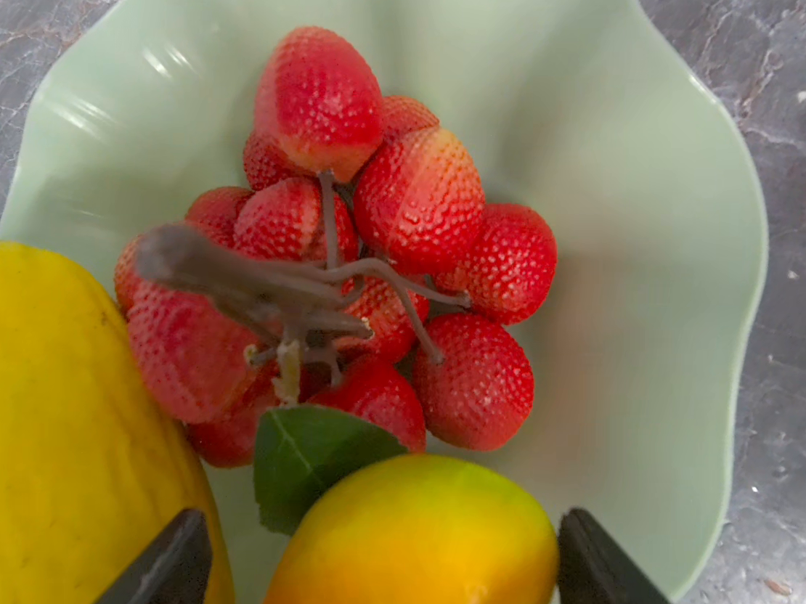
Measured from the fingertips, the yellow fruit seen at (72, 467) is 0.067 meters away.
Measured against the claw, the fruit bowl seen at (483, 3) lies right.
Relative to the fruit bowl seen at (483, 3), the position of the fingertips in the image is lower.
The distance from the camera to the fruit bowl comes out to 0.154 meters.
